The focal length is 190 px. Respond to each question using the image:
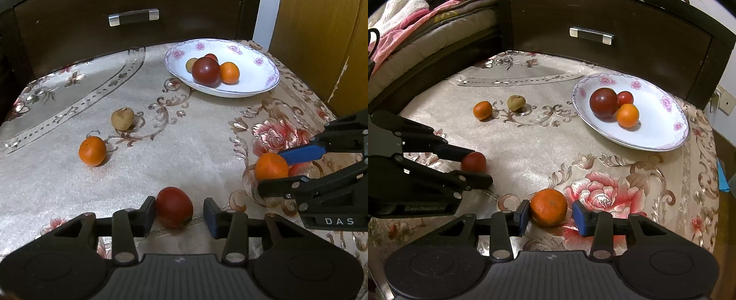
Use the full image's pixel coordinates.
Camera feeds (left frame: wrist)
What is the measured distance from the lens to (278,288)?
0.04 m

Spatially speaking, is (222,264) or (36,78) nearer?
(222,264)

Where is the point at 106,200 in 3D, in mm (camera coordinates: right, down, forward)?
(-73, 47, 162)

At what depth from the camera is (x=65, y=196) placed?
0.16 metres

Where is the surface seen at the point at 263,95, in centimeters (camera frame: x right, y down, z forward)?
(12.4, -8.5, 26.6)

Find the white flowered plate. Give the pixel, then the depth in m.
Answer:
(266,88), 0.220 m

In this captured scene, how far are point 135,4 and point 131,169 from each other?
291mm

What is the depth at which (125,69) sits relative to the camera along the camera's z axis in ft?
0.97

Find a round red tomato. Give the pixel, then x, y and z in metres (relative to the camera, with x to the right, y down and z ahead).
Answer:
(174,207), at (-0.007, 0.042, 0.133)

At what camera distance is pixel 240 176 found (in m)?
0.18

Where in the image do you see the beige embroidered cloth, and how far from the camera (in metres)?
[178,147], 0.205 metres

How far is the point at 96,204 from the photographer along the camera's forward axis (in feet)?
0.52

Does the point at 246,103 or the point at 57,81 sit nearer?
the point at 246,103

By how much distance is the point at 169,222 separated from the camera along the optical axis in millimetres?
136

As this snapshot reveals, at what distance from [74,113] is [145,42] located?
0.651 ft

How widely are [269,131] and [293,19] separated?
805 millimetres

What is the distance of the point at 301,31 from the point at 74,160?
3.090 ft

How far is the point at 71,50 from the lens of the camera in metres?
0.27

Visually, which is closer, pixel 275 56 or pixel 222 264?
pixel 222 264

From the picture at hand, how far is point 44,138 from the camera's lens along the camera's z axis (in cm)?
20.1
